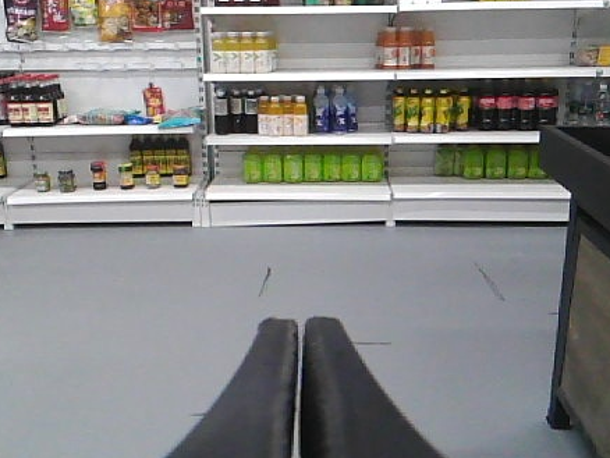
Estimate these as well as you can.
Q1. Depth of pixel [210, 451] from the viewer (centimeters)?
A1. It's about 8 centimeters away.

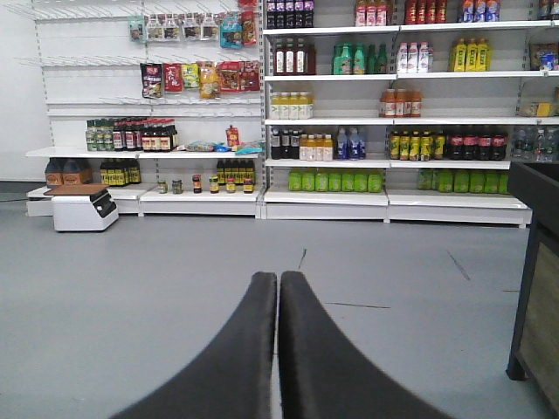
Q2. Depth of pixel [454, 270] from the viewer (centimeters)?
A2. It's about 232 centimeters away.

